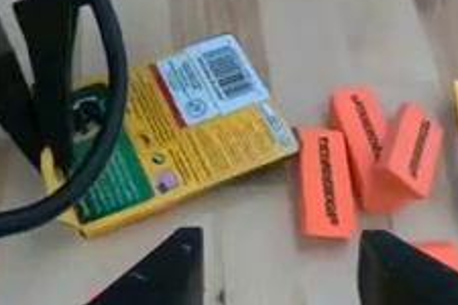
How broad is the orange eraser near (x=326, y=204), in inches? 0.9
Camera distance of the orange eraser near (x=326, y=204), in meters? 0.274
